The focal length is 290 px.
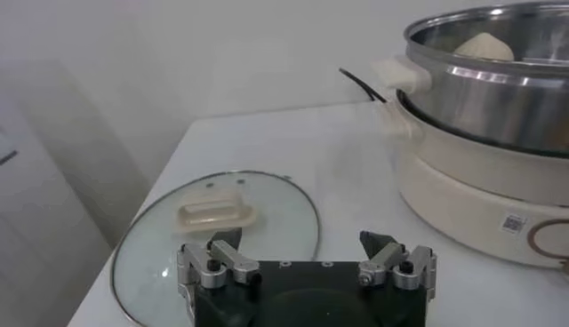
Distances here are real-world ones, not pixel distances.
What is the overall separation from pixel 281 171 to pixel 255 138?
0.140 m

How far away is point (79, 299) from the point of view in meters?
0.743

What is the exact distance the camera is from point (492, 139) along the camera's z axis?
0.868 ft

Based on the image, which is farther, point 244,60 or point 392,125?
point 244,60

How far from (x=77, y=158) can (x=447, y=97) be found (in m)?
0.945

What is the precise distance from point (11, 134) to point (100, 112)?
190 mm

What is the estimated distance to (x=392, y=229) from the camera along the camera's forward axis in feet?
1.289

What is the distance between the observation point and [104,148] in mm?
819

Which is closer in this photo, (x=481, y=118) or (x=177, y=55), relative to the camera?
(x=481, y=118)

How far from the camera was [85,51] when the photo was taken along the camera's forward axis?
26.35 inches

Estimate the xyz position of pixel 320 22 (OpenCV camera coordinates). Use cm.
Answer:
(7.3, -30.4, 62.3)

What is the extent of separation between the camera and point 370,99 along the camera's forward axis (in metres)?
0.718

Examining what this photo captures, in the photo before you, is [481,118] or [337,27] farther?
[337,27]

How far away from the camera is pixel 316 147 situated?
583 millimetres

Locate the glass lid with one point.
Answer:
[222, 213]

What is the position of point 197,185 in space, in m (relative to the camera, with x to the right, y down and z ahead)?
(-0.156, 0.036, 0.514)

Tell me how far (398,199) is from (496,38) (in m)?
0.274

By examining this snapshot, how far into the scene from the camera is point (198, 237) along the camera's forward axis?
405 millimetres
